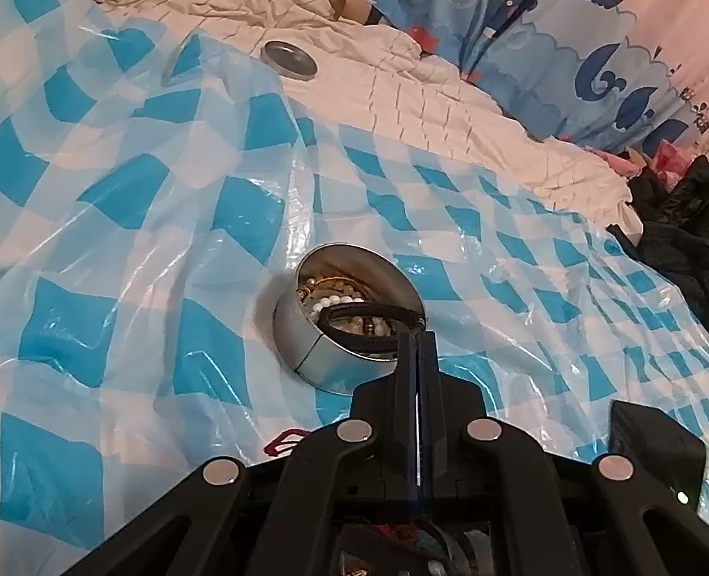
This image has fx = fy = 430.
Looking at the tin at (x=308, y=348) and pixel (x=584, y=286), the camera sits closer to the tin at (x=308, y=348).
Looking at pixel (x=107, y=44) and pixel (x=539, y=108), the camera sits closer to pixel (x=107, y=44).
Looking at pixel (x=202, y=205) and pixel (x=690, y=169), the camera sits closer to pixel (x=202, y=205).
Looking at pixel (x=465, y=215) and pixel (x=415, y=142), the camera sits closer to pixel (x=465, y=215).
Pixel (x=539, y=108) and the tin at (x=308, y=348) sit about 0.987 m from each other.
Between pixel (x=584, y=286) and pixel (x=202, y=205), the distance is 0.481 m.
